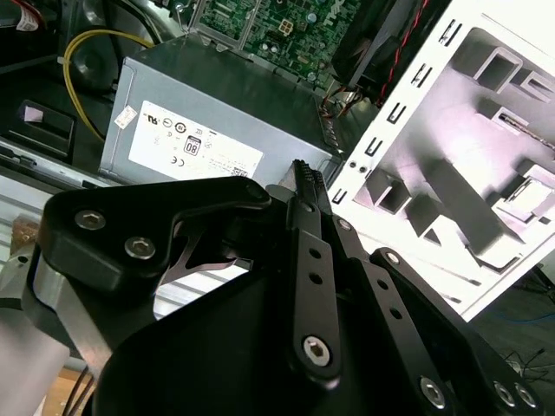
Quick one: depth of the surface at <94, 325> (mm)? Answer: 67 mm
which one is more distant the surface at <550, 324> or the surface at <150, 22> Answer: the surface at <550, 324>
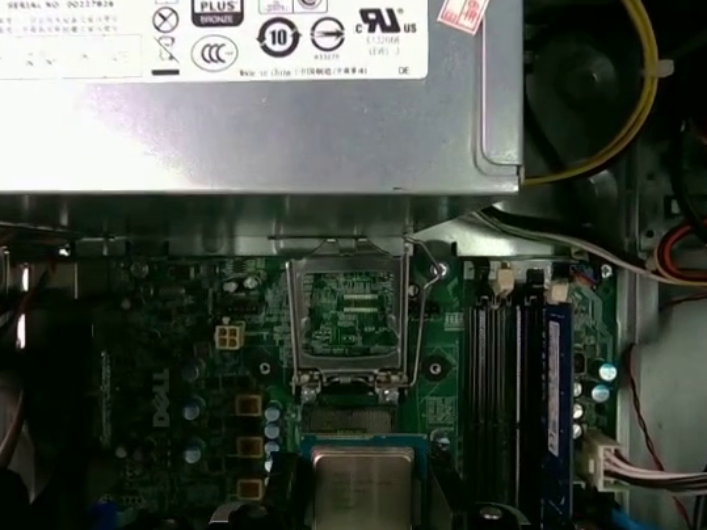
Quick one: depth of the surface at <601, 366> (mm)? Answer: 225 mm
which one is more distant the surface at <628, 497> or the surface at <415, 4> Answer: the surface at <628, 497>
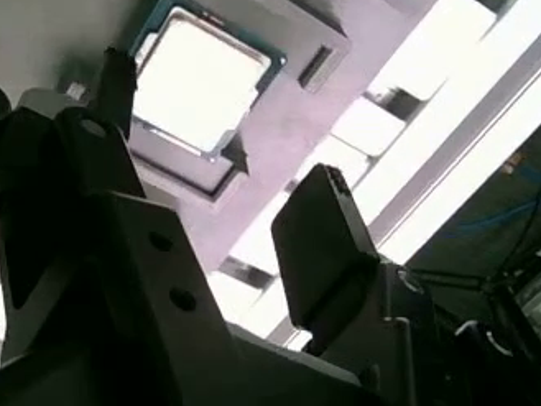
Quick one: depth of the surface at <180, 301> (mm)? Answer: 82 mm
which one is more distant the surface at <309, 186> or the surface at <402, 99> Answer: the surface at <402, 99>
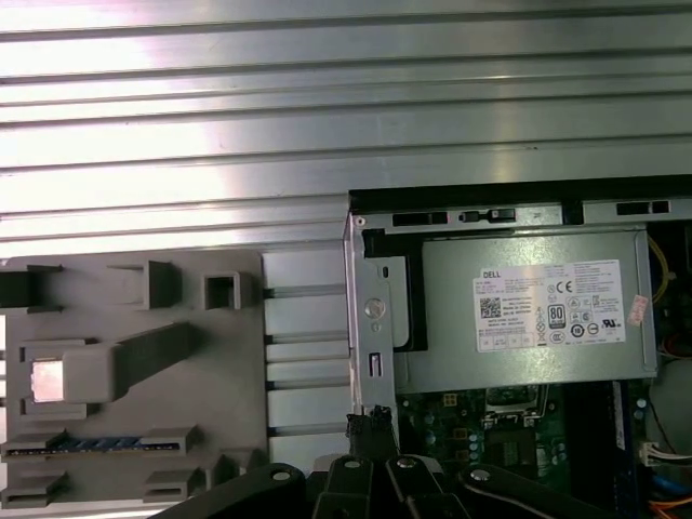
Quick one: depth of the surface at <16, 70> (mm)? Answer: 374 mm
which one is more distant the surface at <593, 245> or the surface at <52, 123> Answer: the surface at <52, 123>
